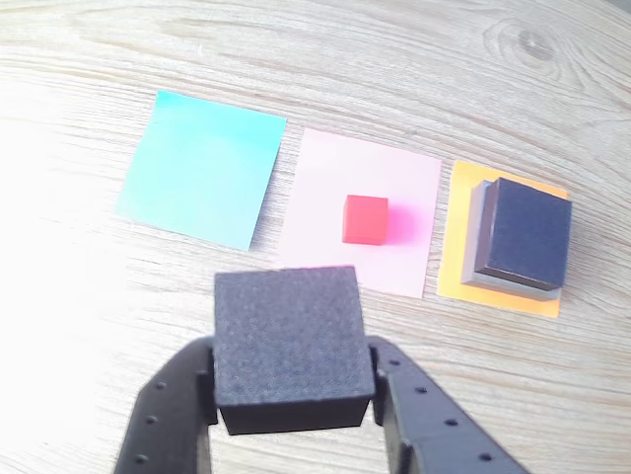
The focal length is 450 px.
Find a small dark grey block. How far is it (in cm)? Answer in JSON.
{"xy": [288, 347], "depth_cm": 11.0}
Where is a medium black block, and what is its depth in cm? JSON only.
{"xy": [525, 232], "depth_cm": 27.3}
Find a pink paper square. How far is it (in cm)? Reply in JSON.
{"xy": [320, 183], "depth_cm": 32.8}
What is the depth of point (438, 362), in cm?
29.4
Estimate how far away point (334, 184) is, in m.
0.328
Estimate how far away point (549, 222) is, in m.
0.275
